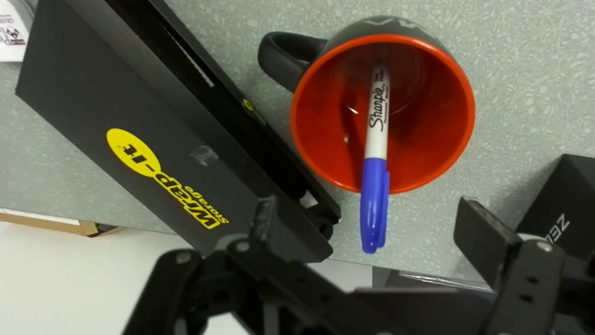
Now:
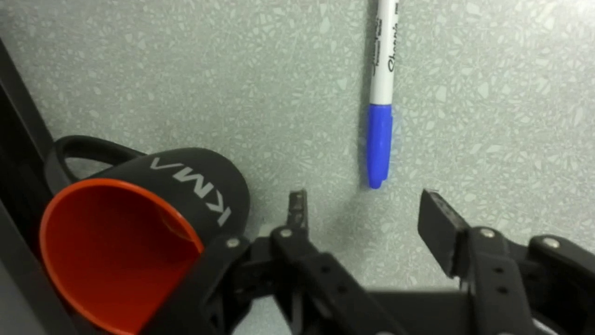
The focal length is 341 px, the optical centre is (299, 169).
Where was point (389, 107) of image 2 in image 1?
out of view
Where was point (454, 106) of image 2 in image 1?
out of view
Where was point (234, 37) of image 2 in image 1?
out of view
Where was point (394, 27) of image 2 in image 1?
out of view
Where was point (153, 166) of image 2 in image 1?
[376, 23]
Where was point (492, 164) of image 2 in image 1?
out of view
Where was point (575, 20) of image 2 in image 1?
out of view
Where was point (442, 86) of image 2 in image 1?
out of view
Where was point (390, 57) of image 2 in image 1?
out of view
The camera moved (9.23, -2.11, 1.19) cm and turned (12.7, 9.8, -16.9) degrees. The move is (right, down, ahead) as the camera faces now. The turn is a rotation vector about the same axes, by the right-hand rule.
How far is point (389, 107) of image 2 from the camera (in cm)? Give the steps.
Match in image 1: out of view, so can't triangulate
Estimated depth ≈ 19.2 cm
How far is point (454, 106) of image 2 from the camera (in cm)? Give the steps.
Match in image 1: out of view, so can't triangulate
Estimated depth ≈ 19.2 cm
